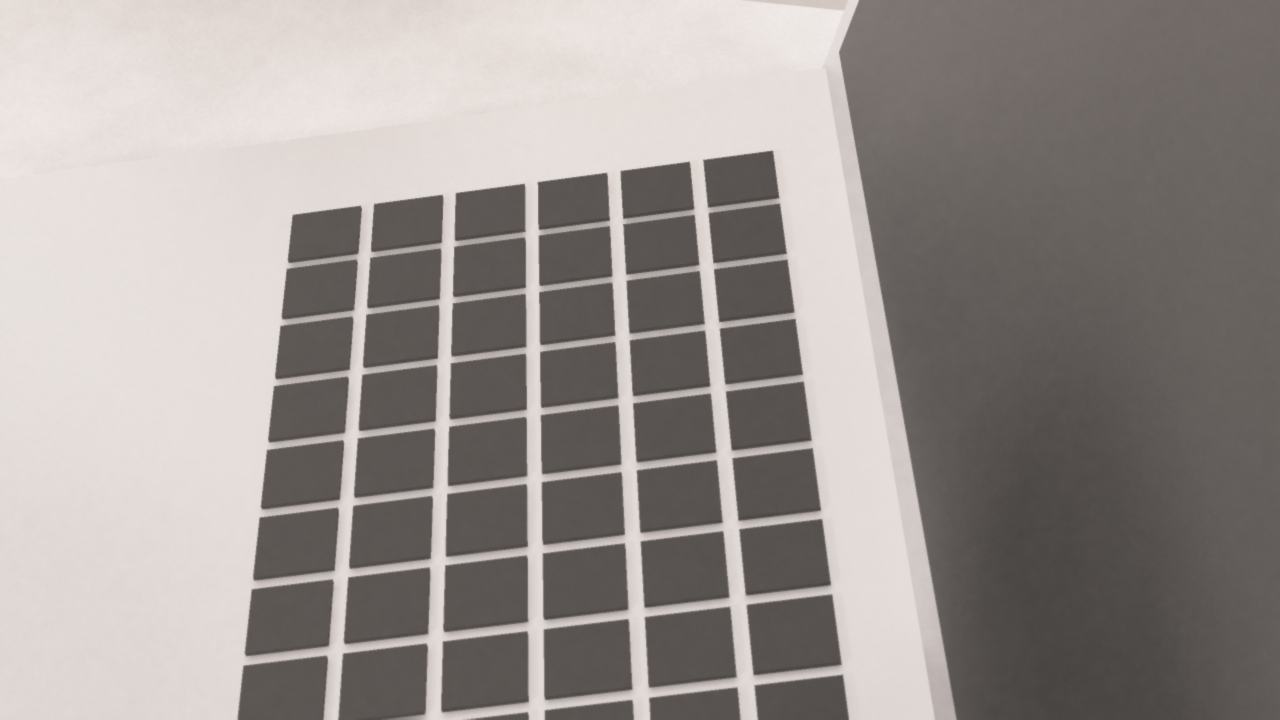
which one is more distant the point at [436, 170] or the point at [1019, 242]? The point at [436, 170].
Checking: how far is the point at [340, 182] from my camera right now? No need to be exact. 539 millimeters.
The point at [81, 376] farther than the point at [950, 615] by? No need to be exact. 98 millimeters.
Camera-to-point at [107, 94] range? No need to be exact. 600 millimeters.
